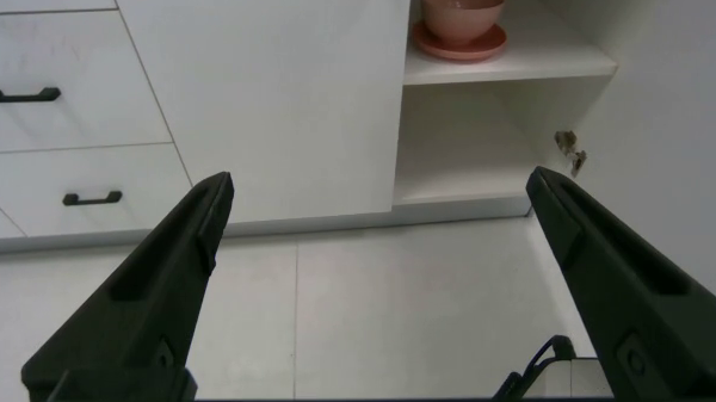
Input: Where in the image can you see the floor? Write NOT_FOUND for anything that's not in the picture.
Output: (369, 298)
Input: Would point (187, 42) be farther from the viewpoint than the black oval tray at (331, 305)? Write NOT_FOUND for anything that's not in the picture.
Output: NOT_FOUND
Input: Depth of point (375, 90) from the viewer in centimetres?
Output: 61.0 centimetres
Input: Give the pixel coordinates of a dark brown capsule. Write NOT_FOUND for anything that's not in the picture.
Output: NOT_FOUND
